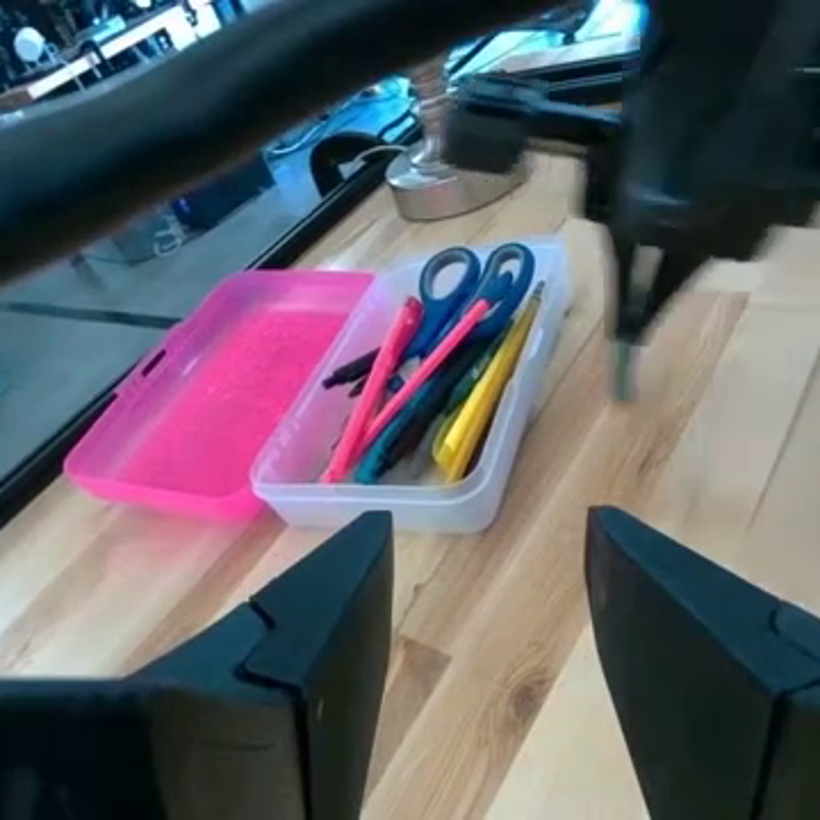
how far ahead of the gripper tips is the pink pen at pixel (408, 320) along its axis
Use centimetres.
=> 34.1
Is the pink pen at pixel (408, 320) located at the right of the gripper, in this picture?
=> no
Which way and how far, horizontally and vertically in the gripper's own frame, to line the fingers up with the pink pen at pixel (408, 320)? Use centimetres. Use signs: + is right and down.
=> (-2.2, 4.1)
